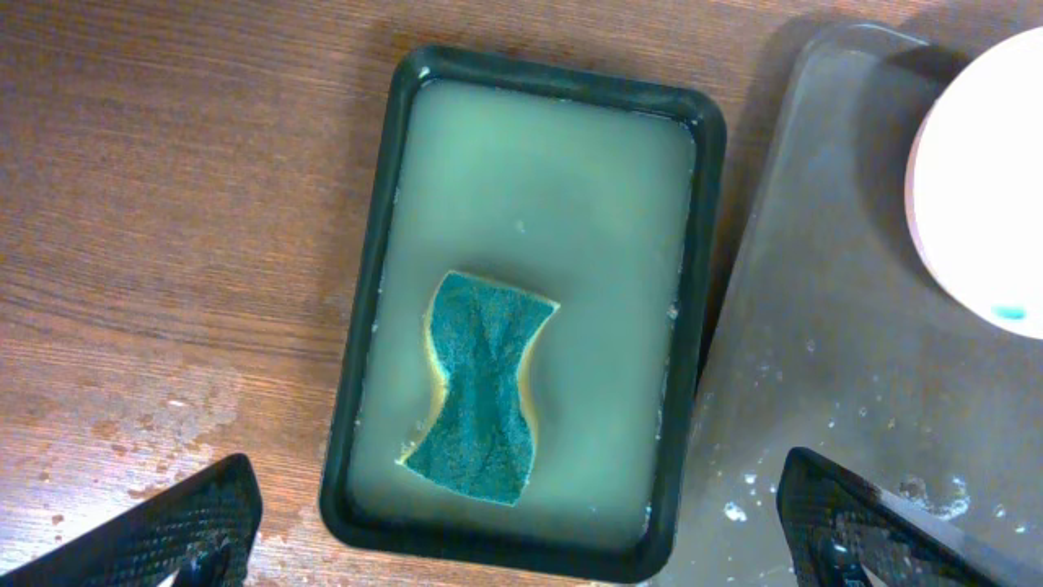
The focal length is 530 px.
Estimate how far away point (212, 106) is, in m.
0.321
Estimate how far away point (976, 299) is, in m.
0.330
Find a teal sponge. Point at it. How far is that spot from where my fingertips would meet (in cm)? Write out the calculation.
Where the fingertips would meet: at (517, 481), depth ≈ 9.5 cm
Teal sponge: at (481, 383), depth ≈ 28.7 cm
Ahead = object depth − fingertip depth = 28.7 − 9.5 = 19.2 cm
Right of the fingertips ≈ -2.1 cm
Down from the fingertips ≈ 1.5 cm
Distance = √(ahead² + right² + down²) = √(19.2² + (-2.1)² + 1.5²) = 19.4 cm
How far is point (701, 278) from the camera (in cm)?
30.1
